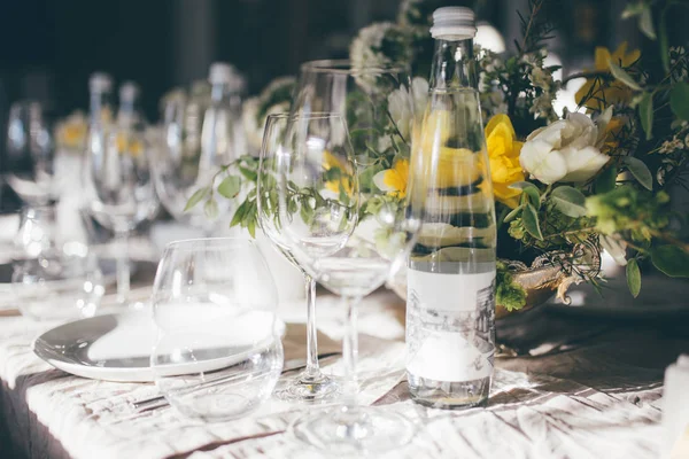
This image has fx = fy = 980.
Q: How long is the white plate at pixel <121, 349> from one end to the other? Reply in plain English.
A: The object referred to as the white plate at pixel <121, 349> is roughly 19.3 cm long.
Q: Determine the physical width of the glass water bottle at pixel <451, 231>. Reply in plain English.
A: A grasp on the glass water bottle at pixel <451, 231> requires a jaw opening of about 5.0 cm.
Q: how wide would u say the white bottle cap at pixel <454, 23> is
Reply in plain English.
A: The width of the white bottle cap at pixel <454, 23> is 2.8 cm.
Q: Can u tell how long the glass water bottle at pixel <451, 231> is
Reply in plain English.
A: End to end, the glass water bottle at pixel <451, 231> spans about 27.7 cm.
Q: What's the minimum gripper opening that fits around the round glass tumbler at pixel <215, 329>? Reply in plain English.
A: Width-wise, the round glass tumbler at pixel <215, 329> comes in at 8.2 cm.
